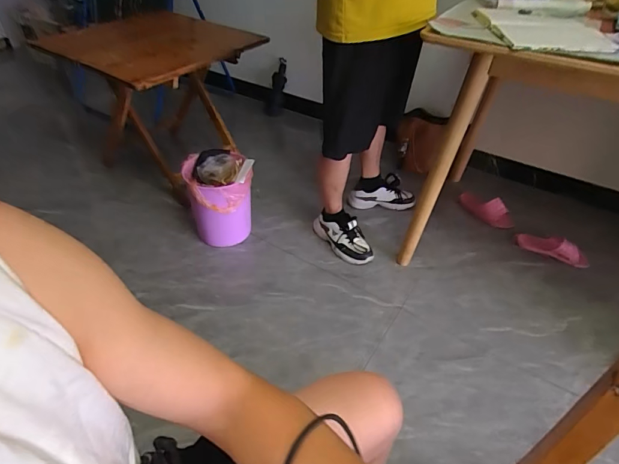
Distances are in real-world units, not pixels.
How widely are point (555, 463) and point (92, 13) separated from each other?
2.39 metres

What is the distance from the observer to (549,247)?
140.0 centimetres

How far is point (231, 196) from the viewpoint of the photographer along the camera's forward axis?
121.5 cm

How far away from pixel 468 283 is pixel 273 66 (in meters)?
1.39

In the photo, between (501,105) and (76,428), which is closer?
(76,428)

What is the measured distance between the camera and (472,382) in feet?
3.47

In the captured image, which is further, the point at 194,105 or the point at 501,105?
the point at 194,105

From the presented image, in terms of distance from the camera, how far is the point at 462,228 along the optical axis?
4.954 feet

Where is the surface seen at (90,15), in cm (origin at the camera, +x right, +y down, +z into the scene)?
(-109.3, -108.3, 195.5)

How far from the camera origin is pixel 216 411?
1.013ft

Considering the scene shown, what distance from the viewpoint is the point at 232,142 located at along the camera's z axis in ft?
5.47

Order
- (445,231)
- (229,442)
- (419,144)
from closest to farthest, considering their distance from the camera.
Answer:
1. (229,442)
2. (445,231)
3. (419,144)

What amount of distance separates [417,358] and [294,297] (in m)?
0.40

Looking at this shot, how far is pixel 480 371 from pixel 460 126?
665 mm

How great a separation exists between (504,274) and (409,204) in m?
0.42

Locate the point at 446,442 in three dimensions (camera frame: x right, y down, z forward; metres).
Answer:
(0.320, 0.493, 0.940)

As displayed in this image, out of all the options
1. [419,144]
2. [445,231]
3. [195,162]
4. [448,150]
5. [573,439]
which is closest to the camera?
[573,439]

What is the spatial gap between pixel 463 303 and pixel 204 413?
1094 mm

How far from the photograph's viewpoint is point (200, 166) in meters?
1.27

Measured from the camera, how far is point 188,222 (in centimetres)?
144.4

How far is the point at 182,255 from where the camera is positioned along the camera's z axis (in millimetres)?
1349

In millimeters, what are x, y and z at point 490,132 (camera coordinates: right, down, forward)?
(706, -389, 1577)

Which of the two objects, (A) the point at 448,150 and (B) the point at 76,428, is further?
(A) the point at 448,150
